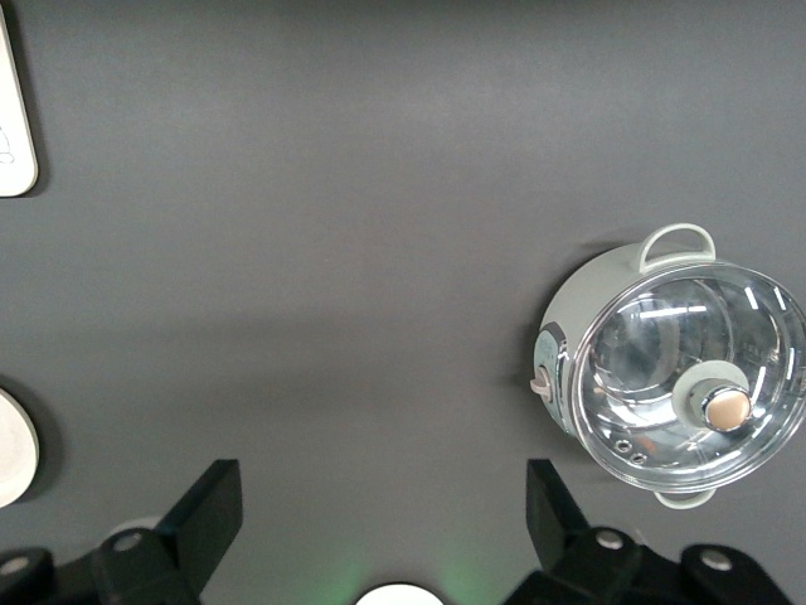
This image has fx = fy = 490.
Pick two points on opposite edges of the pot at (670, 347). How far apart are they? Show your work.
Physical size ≈ 27.0 cm
Edges: (579, 269), (773, 454)
Size in pixels = √((773 - 579)² + (454 - 269)²) = 268 px
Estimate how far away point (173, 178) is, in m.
0.55
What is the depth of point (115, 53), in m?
0.52
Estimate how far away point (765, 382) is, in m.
0.50
